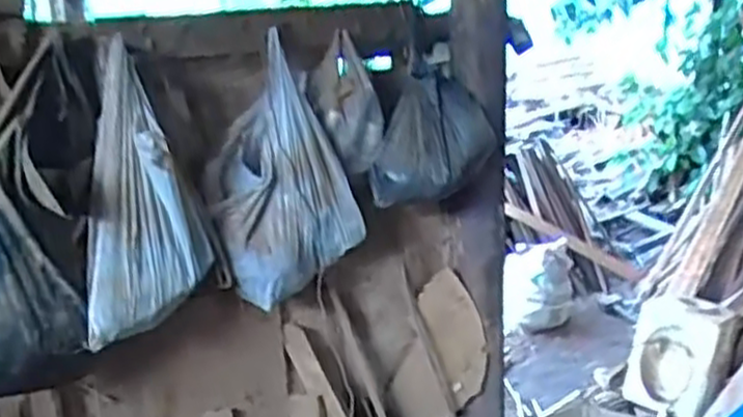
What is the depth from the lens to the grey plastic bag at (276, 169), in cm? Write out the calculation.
Opposite edges: (269, 28), (357, 245)
Real span across the view ≈ 37.7 cm
Span in the image = √((357 - 269)² + (245 - 28)²) = 234 px
Focal length ≈ 790 px
Distance = focal length · real span / span in the image = 790 · 37.7 / 234 = 127.3 cm
